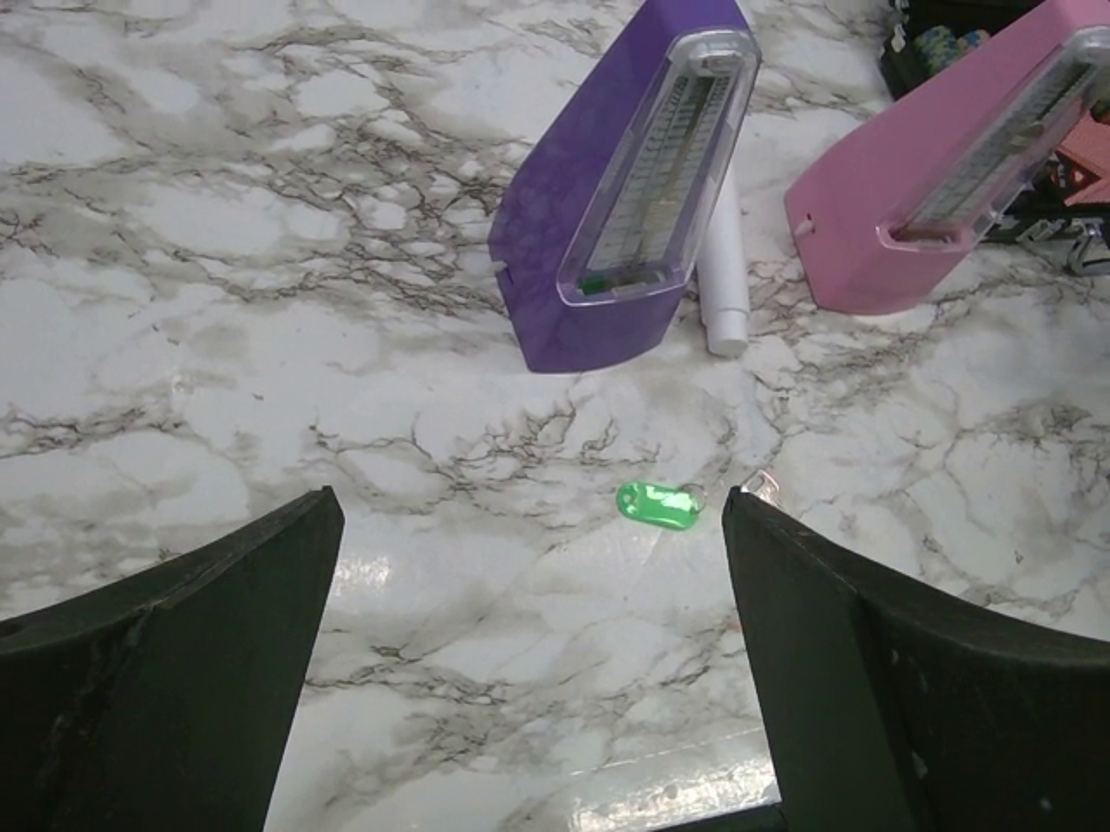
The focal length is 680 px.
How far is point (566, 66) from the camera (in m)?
0.508
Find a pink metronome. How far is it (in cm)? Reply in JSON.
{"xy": [907, 191], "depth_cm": 41.3}
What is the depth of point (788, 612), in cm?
11.1
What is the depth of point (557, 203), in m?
0.345
